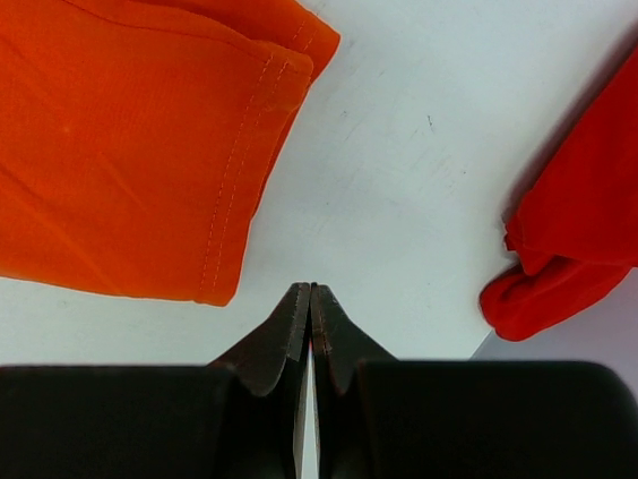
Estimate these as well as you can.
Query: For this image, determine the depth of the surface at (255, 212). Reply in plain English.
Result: The range from the camera to the surface at (255, 212) is 0.222 meters.
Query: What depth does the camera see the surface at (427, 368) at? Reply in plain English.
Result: The surface at (427, 368) sits 0.034 meters from the camera.
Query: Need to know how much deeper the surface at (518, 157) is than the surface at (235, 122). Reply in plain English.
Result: Relative to the surface at (235, 122), the surface at (518, 157) is further back by 0.101 meters.
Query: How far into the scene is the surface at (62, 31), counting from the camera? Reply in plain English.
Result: The z-distance from the camera to the surface at (62, 31) is 0.151 meters.
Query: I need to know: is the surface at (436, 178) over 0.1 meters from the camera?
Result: yep
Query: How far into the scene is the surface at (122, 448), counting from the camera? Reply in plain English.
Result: The distance between the camera and the surface at (122, 448) comes out to 0.030 meters.
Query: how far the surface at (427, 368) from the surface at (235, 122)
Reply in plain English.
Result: The distance from the surface at (427, 368) to the surface at (235, 122) is 0.167 meters.
